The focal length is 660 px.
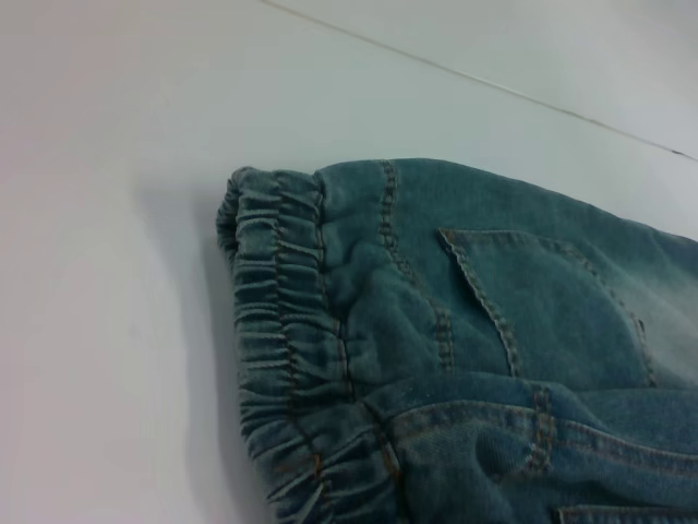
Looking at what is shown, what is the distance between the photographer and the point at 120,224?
0.272 metres

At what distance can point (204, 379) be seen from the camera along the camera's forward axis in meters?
0.250

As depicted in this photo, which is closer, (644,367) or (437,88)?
(644,367)

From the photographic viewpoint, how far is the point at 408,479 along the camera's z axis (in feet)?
0.782

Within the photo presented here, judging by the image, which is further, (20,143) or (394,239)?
(394,239)

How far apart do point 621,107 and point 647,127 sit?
0.030 m

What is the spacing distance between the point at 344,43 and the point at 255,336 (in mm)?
259

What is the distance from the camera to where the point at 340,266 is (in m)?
0.297

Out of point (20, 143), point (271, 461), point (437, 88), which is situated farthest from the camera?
point (437, 88)

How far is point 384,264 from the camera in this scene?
0.314m

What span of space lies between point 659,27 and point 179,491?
2.904 ft

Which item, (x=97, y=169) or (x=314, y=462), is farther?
(x=97, y=169)

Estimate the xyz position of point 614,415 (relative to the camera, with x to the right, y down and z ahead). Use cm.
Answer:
(12.3, 6.8, 30.3)

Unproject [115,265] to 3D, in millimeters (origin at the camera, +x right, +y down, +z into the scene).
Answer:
(-88, 0, 259)

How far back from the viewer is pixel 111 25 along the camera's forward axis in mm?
341

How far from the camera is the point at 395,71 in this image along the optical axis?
1.494ft

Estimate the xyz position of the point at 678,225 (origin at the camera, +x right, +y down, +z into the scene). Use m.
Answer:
(0.262, -0.031, 0.521)

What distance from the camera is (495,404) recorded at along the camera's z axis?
262 mm

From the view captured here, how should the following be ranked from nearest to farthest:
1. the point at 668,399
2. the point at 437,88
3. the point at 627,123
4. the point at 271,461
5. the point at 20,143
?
the point at 271,461, the point at 20,143, the point at 668,399, the point at 437,88, the point at 627,123

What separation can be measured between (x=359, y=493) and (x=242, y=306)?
0.083m

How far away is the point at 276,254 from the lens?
0.908ft

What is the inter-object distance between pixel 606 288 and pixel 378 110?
174mm
